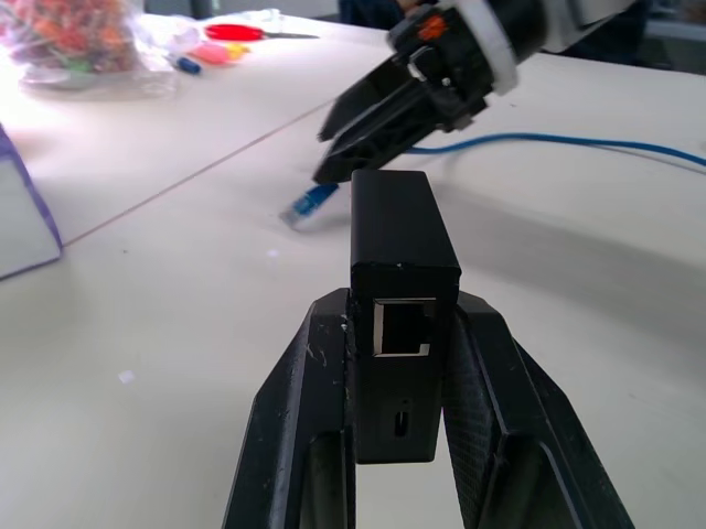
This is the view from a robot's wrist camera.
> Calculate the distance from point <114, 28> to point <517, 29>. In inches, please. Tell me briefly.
15.3 in or so.
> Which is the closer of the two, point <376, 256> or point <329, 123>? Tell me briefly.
Point <376, 256> is closest.
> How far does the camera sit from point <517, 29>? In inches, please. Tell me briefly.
I'd estimate 7.9 in.
